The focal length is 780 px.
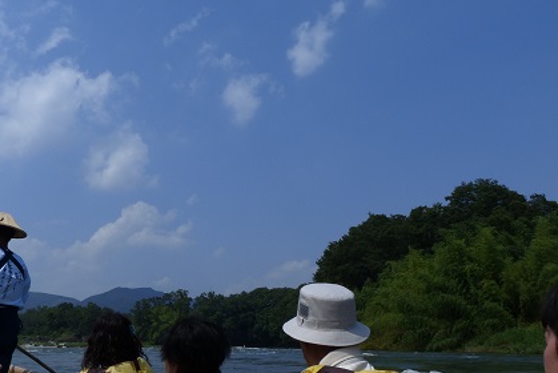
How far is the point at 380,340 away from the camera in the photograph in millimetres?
36619

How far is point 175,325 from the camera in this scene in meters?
2.81

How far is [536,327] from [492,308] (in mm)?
2275

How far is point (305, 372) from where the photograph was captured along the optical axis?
2265mm

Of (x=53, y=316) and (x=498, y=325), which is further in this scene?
(x=53, y=316)

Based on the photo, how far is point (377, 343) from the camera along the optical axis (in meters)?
36.6

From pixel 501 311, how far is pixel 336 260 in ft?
70.8

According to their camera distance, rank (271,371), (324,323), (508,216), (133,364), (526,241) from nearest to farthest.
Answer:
(324,323), (133,364), (271,371), (526,241), (508,216)

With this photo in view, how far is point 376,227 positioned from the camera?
179ft

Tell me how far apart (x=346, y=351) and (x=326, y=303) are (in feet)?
0.52

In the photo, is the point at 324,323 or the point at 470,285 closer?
the point at 324,323

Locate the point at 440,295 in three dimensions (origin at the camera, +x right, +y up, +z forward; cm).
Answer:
(708, -478, 3453)

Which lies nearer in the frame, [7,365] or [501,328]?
[7,365]

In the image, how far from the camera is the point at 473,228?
155ft

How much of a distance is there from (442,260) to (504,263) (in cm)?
284

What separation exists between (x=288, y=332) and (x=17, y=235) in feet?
9.55

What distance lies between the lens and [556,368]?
158 centimetres

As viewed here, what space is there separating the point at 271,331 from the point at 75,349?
60.9 feet

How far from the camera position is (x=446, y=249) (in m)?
36.5

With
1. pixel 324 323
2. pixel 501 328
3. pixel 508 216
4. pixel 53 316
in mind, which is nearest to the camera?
pixel 324 323

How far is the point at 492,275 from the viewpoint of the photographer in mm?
34516

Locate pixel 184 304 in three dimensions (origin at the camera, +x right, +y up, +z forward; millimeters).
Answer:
(-6596, -8225, 53701)

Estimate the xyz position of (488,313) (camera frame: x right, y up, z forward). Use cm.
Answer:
(876, -535, 3306)
